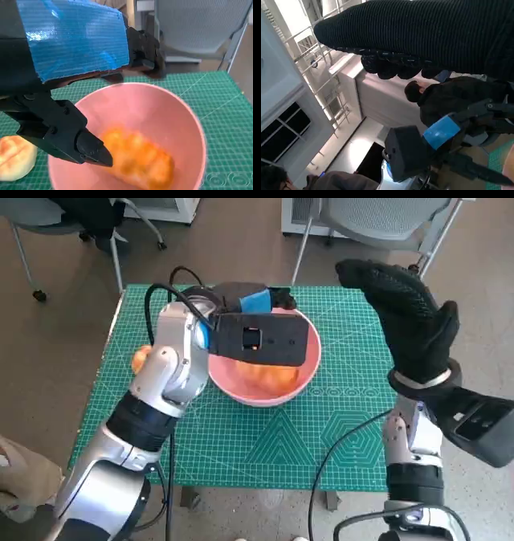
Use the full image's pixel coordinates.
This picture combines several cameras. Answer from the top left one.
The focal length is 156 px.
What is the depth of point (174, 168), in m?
0.213
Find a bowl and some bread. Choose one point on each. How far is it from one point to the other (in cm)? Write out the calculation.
Bowl: pixel (186, 123), depth: about 22.1 cm
Bread: pixel (138, 162), depth: about 21.1 cm
Offset across the image: about 8.6 cm
Depth offset = 22.1 - 21.1 = 1.0 cm
Straight-line distance = sqrt(offset across the image^2 + depth offset^2) = sqrt(8.6^2 + 1.0^2) = 8.7 cm
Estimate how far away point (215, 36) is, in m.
0.828
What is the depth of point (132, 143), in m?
0.230
